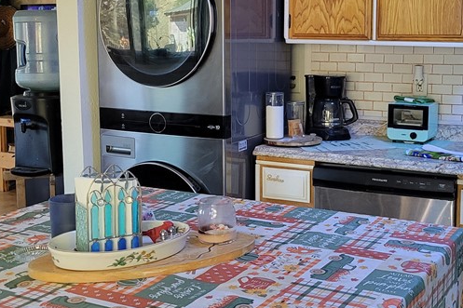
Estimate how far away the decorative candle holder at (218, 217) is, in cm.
176.4
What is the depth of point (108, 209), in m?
1.613
